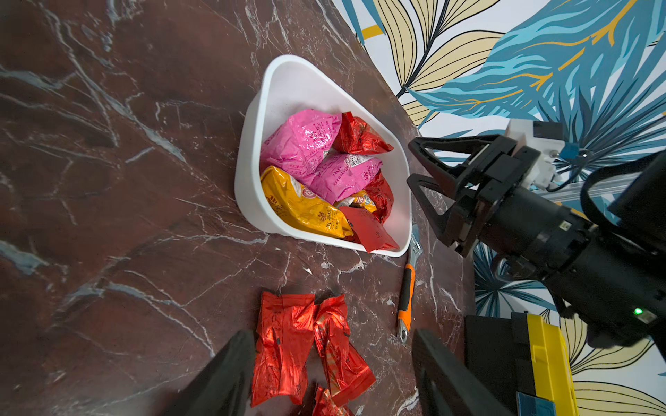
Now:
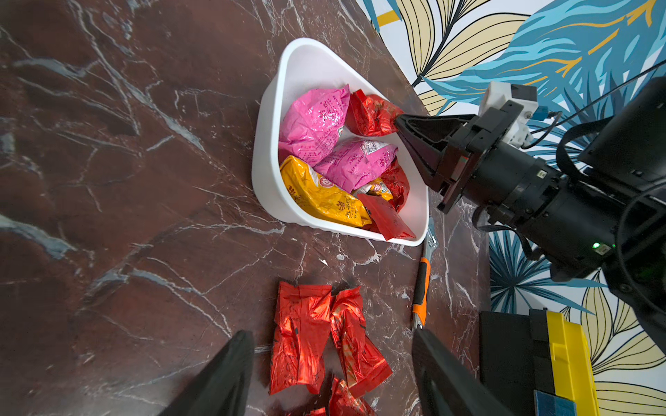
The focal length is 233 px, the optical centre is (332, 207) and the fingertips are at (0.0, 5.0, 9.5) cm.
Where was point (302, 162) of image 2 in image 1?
[283, 173]
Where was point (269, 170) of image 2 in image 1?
[250, 181]
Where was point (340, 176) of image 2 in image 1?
[323, 188]
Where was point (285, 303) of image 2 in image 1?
[267, 313]
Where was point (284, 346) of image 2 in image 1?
[266, 357]
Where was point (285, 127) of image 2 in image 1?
[277, 144]
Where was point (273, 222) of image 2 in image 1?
[256, 232]
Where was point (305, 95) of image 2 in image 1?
[296, 114]
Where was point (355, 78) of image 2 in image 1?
[342, 97]
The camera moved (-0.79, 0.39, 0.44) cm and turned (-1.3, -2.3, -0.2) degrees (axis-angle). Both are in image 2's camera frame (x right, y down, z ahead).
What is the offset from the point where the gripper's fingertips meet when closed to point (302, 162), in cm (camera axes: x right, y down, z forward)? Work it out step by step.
Same point in image 1: (283, 173)
Lens distortion: small
Corrected for the turn = (283, 173) rotated by (1.3, 2.3, 0.2) degrees = (293, 168)
Parallax in x = 293 - 302 = -9 px, too small to triangulate
Depth ≈ 19.3 cm
Right of the camera ≈ -2.5 cm
Down from the camera ≈ -3.4 cm
Offset = (right, down, depth) - fingertips = (-2.5, -3.4, 19.3) - (0.0, 5.0, 9.5) = (-2.5, -8.4, 9.8) cm
Would the fingertips close on that exact spot? no
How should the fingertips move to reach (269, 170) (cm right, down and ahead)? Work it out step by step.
Same point in image 1: (250, 181)
Lens distortion: small
Corrected for the turn = (250, 181) rotated by (1.3, 2.3, 0.2) degrees = (260, 176)
Parallax in x = 260 - 269 = -9 px, too small to triangulate
Depth ≈ 17.1 cm
Right of the camera = (x - centre x) × depth / focal length = (269 - 332) × 17.1 / 233 = -4.6 cm
Down from the camera = (y - centre y) × depth / focal length = (170 - 207) × 17.1 / 233 = -2.7 cm
Offset = (right, down, depth) - fingertips = (-4.6, -2.7, 17.1) - (0.0, 5.0, 9.5) = (-4.6, -7.7, 7.6) cm
Would the fingertips close on that exact spot? no
